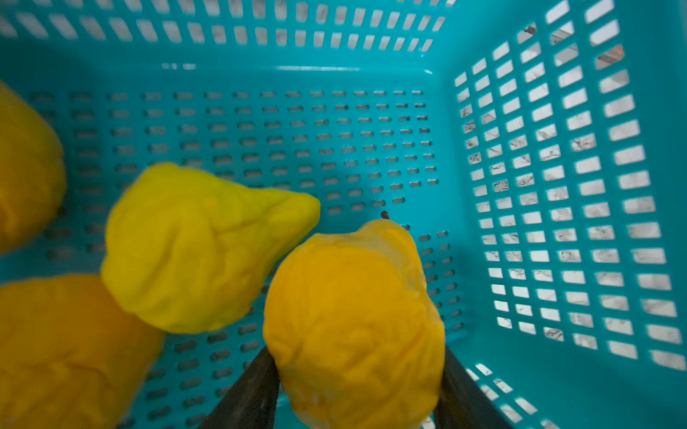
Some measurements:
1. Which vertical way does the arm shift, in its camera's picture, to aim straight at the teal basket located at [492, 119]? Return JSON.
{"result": "up"}
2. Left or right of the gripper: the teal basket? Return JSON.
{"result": "right"}
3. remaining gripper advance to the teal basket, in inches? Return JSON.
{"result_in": 4}
